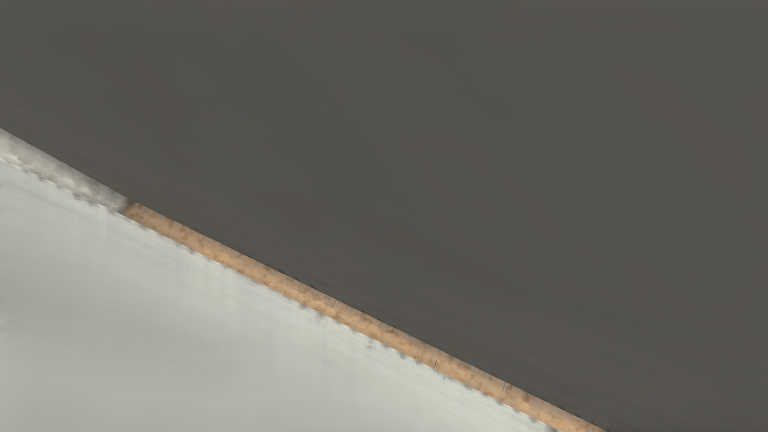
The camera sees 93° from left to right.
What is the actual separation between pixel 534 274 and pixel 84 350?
0.210 metres

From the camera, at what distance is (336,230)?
1.175ft

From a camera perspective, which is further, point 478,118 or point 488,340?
point 488,340

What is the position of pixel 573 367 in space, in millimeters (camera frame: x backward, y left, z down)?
(-474, -247, 197)

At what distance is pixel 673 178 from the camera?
0.328 ft

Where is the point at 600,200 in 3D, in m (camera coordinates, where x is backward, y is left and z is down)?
(-0.124, -0.073, -0.005)

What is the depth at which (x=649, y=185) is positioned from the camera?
0.107 meters

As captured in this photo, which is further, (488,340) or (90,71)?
(488,340)

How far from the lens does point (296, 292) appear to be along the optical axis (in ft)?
6.664

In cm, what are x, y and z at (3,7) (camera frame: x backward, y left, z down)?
(-21.0, 21.9, -12.0)

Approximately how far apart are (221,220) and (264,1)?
2.514 feet

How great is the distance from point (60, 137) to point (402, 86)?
898 mm

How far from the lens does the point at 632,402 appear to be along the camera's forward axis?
524 mm

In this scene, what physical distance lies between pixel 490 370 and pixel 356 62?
1632 millimetres

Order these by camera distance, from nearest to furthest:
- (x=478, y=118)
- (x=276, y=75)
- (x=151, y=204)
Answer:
(x=478, y=118)
(x=276, y=75)
(x=151, y=204)

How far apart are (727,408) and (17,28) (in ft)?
1.967

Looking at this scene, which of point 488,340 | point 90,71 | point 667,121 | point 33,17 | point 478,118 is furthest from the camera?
point 488,340

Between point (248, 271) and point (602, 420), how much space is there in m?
1.756

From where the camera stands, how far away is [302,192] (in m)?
0.286

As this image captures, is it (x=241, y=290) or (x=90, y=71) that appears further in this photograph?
(x=241, y=290)

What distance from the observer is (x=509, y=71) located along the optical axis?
92mm

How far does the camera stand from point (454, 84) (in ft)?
0.343

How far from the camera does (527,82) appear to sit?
0.092 metres
